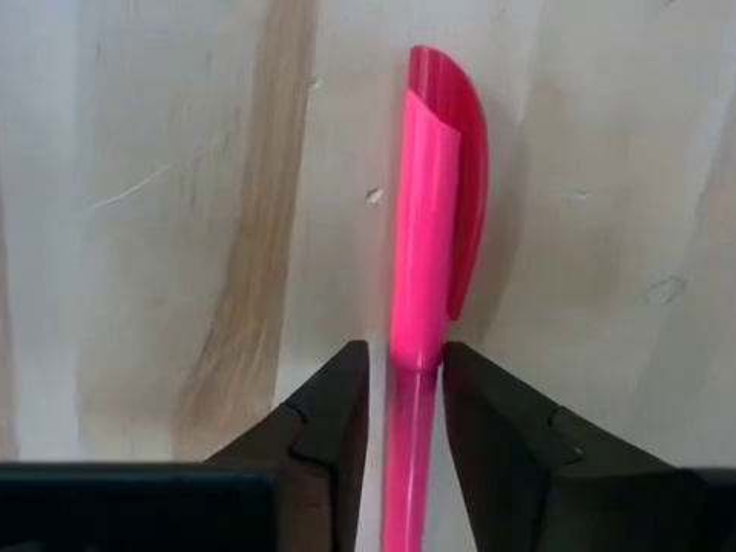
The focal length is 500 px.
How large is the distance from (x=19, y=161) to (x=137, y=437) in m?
0.064

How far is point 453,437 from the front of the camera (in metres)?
0.098

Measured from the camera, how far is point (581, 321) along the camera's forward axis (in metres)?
0.113

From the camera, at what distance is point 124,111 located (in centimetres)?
9.5

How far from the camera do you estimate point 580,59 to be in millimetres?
98

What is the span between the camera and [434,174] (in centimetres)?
9.6

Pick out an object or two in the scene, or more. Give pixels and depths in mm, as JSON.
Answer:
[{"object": "slim pink plastic pen", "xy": [430, 247], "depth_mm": 98}]

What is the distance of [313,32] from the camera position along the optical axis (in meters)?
0.094

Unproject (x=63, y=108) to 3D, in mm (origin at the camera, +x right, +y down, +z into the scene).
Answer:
(-58, -32, 94)

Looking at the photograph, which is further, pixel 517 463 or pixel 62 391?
pixel 62 391

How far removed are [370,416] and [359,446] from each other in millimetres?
27

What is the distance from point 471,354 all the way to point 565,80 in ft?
0.190

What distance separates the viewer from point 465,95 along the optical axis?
3.77 inches

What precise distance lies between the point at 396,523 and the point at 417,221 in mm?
72

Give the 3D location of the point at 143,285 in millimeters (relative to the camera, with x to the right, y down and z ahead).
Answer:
(-47, 2, 104)

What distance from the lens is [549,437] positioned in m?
0.066

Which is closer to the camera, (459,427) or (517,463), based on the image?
(517,463)

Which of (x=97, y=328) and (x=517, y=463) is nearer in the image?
(x=517, y=463)
